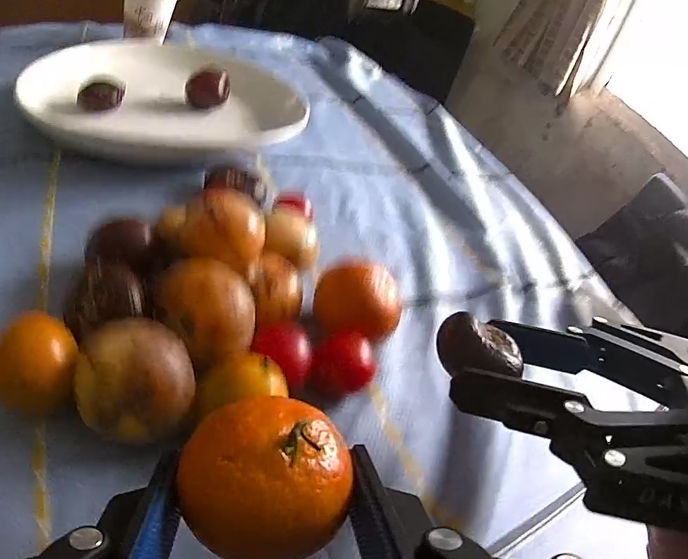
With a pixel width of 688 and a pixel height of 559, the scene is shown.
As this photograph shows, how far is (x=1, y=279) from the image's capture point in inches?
6.68

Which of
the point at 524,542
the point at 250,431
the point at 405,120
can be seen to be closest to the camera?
the point at 250,431

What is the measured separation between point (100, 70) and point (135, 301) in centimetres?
32.8

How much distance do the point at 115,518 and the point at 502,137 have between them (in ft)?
5.866

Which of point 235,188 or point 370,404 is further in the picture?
point 235,188

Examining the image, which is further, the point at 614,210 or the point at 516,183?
the point at 614,210

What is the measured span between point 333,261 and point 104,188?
0.515 feet

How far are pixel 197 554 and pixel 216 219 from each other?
0.139 metres

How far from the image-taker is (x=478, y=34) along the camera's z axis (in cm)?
155.1

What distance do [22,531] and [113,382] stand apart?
0.067 metres

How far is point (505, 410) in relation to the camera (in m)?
0.147

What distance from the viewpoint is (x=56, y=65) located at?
0.307 metres

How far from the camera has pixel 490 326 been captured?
19.0cm

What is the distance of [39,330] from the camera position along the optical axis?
12.9 centimetres

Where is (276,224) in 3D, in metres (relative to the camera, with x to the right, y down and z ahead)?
(-0.037, -0.031, 0.237)

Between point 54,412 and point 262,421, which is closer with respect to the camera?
point 262,421

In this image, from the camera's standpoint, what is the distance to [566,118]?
4.514 ft

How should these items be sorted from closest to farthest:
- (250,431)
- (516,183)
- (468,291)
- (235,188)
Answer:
(250,431) → (235,188) → (468,291) → (516,183)

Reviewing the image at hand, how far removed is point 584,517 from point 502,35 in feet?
5.773

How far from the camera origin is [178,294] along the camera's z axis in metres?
0.168

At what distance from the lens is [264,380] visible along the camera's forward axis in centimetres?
15.4

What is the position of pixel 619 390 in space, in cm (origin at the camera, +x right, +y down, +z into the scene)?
(25.5, 8.6, 32.9)

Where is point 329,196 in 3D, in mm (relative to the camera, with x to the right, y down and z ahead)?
(-10, -65, 339)
